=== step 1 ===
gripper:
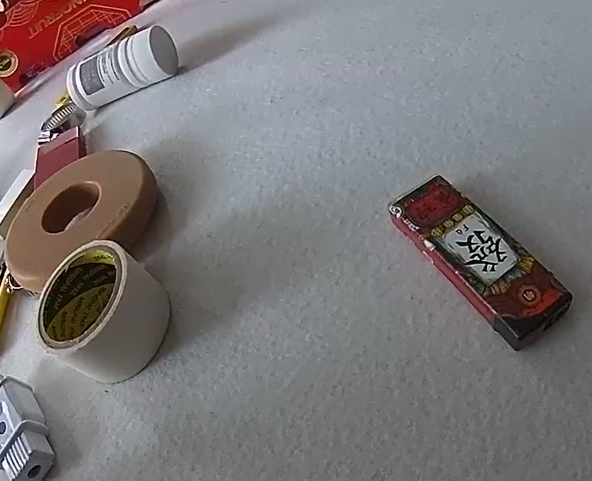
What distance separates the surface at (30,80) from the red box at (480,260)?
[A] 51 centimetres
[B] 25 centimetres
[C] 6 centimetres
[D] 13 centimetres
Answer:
A
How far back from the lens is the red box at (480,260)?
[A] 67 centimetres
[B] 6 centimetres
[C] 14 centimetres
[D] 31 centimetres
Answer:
C
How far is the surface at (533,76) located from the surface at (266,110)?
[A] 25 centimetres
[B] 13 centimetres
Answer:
B
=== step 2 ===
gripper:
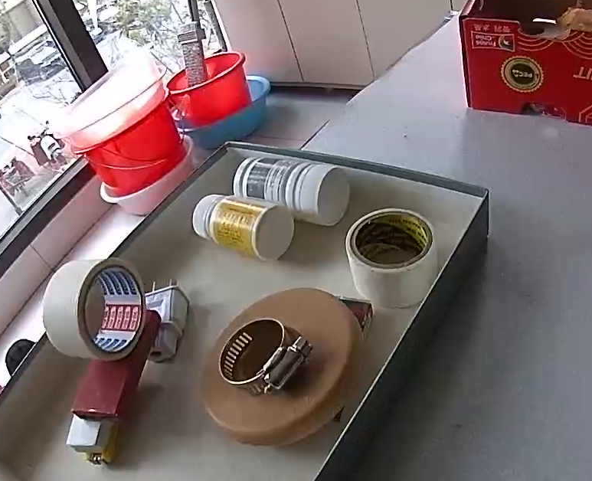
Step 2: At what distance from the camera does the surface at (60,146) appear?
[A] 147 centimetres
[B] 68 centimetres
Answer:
A
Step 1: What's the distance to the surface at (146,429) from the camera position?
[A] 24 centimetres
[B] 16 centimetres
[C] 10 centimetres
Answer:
B
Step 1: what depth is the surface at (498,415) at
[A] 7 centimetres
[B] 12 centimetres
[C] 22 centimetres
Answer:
B
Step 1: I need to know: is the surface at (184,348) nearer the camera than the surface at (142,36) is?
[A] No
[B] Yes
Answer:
B
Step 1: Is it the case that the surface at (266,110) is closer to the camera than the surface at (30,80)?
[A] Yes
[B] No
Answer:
A
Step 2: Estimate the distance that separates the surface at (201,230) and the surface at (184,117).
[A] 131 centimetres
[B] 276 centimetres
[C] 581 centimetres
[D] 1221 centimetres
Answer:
A
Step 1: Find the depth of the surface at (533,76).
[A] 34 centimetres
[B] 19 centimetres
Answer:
B
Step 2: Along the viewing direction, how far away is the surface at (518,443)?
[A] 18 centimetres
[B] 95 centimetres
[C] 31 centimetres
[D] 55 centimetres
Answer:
A
